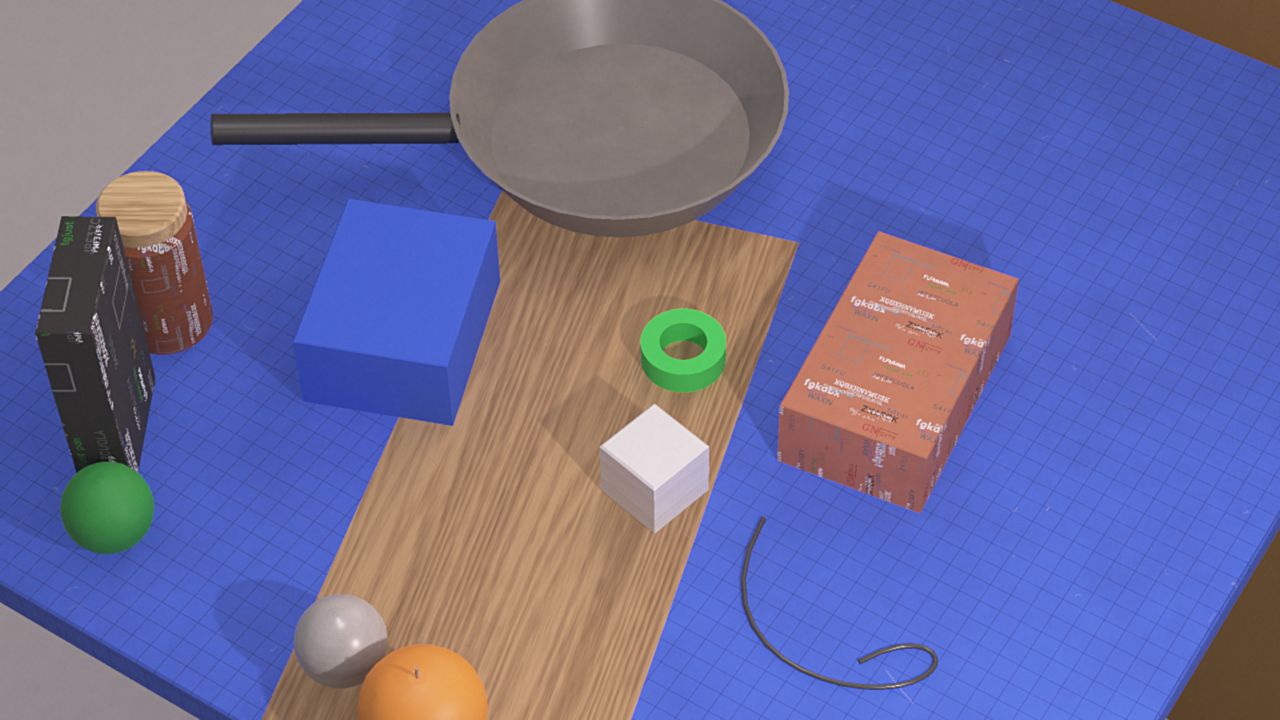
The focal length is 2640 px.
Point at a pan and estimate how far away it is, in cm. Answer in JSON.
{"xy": [588, 111], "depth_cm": 191.5}
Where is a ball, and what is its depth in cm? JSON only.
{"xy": [107, 508], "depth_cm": 163.6}
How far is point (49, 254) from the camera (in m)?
1.84
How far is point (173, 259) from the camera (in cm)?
170.9
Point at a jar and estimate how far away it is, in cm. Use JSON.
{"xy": [161, 258], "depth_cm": 170.2}
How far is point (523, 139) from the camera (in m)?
1.90
